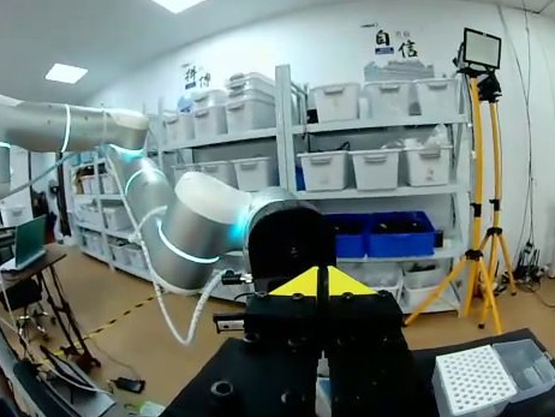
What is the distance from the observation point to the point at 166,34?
2.089m

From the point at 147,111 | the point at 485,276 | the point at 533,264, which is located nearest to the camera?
the point at 485,276

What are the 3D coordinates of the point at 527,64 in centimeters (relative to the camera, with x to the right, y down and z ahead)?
(217.0, -123.2, 111.0)

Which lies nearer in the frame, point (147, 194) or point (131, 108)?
point (147, 194)

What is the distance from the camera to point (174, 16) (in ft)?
5.861

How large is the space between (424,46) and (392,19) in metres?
0.378

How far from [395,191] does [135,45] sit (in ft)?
10.207

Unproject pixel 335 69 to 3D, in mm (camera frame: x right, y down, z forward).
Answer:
(453, -1155, 1840)

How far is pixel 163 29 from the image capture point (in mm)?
1989

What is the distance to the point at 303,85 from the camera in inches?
75.90

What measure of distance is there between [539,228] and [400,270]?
4.903ft

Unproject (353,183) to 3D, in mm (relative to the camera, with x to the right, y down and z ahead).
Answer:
(475, -156, 1531)

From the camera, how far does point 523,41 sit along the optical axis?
3.487ft

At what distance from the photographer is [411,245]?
133.2cm

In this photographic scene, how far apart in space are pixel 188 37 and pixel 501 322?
387.6cm

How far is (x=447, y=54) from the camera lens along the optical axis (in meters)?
1.448

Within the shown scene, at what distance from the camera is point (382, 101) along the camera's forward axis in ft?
4.342

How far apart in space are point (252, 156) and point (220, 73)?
38.02 inches

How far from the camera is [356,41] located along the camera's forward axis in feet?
5.662

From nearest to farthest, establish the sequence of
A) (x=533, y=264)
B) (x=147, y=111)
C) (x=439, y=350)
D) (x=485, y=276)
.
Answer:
(x=439, y=350), (x=485, y=276), (x=533, y=264), (x=147, y=111)

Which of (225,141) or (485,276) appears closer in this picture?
(485,276)

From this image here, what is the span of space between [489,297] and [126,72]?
4603mm

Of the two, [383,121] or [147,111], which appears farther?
[147,111]
